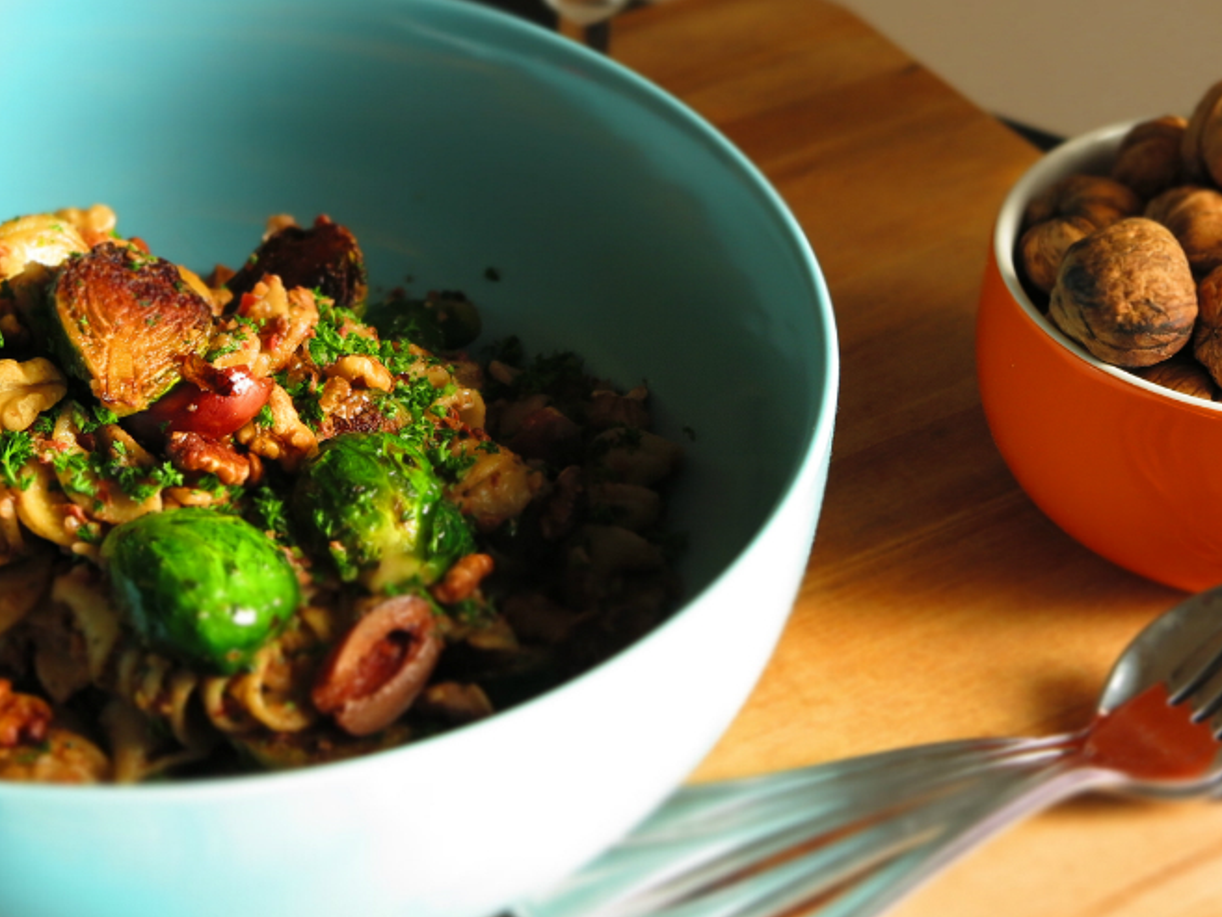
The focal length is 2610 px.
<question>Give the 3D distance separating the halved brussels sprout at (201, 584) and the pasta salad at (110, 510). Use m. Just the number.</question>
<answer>0.048</answer>
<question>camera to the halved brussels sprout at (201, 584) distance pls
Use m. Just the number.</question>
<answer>0.527</answer>
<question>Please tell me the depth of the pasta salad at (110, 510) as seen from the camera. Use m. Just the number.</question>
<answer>0.566</answer>
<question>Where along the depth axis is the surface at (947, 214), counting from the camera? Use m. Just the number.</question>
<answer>0.747</answer>
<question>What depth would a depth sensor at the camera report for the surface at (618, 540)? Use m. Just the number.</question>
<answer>0.589</answer>
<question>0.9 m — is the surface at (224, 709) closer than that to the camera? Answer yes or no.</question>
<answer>Yes.</answer>
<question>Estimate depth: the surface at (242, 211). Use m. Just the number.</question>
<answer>0.721</answer>
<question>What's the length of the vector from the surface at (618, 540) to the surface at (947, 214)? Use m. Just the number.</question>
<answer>0.206</answer>
